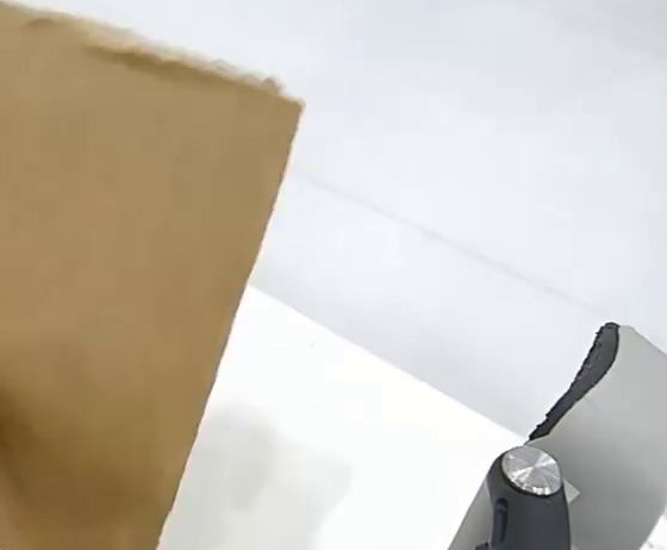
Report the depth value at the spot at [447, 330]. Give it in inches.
Looking through the camera, the spot at [447, 330] is about 43.3 in away.
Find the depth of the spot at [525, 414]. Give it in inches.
The spot at [525, 414] sits 40.8 in from the camera.
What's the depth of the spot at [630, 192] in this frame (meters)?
The distance from the camera to the spot at [630, 192] is 1.366 m.
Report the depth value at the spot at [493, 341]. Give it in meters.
The z-distance from the camera to the spot at [493, 341] is 1.105 m.
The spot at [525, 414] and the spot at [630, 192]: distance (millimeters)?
As the crow flies, the spot at [525, 414] to the spot at [630, 192] is 644 mm.
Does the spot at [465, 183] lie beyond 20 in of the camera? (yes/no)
Yes.
